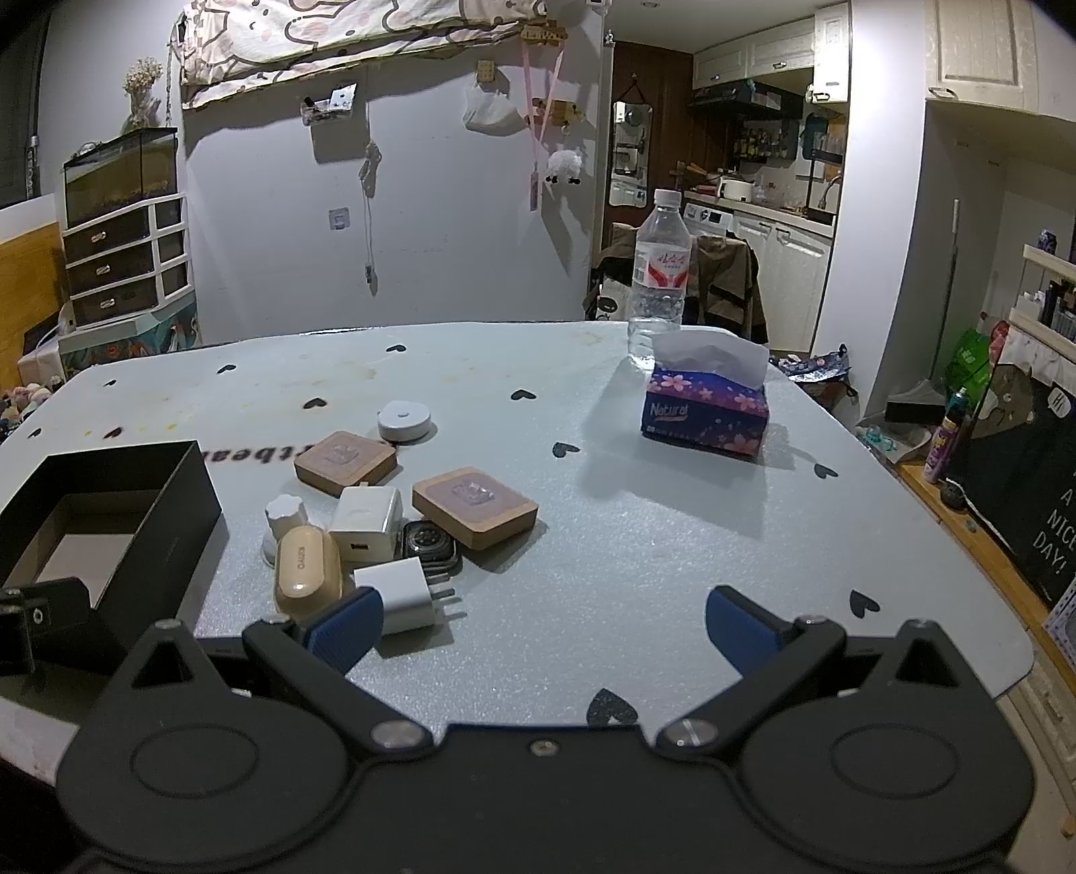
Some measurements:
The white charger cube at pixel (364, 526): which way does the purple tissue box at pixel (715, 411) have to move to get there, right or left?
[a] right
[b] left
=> b
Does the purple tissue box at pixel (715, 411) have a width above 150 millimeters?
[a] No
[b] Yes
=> a
